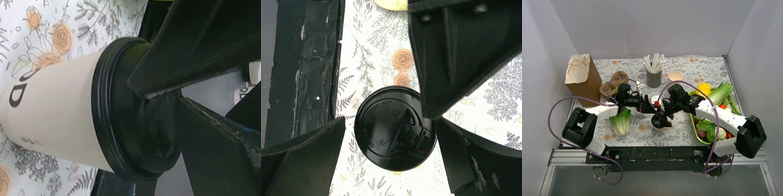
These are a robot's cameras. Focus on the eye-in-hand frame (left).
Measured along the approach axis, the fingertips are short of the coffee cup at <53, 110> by 20 mm.
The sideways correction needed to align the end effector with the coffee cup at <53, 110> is 19 mm left.
